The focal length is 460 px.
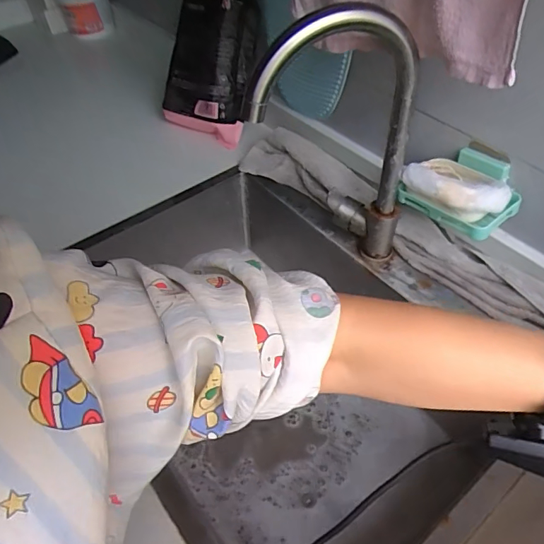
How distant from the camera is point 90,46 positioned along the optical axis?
115.7cm

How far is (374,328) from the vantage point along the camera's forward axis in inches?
11.00

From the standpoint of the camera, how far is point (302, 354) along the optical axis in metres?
0.250

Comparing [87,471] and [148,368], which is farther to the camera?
[148,368]

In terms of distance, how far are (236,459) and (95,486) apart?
1.612 ft

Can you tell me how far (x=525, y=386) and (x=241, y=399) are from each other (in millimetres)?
166

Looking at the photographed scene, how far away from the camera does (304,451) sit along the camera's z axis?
2.168 ft

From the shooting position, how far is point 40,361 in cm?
17.1

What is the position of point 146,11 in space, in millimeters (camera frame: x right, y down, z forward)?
(-302, -627, 1086)

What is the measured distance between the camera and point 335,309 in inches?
10.45

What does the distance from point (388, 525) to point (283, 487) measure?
0.141m

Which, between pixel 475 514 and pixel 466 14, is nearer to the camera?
pixel 466 14

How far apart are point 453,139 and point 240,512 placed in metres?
0.556

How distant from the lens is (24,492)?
17.9 cm

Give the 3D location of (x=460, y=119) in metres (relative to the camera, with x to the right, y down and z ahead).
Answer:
(0.232, -0.187, 0.559)

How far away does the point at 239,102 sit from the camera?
793mm

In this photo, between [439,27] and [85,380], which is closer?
[85,380]

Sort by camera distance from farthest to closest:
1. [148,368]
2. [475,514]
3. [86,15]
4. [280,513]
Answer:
[86,15] → [280,513] → [475,514] → [148,368]

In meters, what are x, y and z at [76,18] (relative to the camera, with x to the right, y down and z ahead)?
(-0.485, -0.631, 1.119)

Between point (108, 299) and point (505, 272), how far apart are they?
1.743 ft

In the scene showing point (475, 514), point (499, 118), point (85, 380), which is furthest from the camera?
point (499, 118)

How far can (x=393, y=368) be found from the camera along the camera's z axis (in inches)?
11.11

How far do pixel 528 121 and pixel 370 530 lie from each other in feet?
1.718
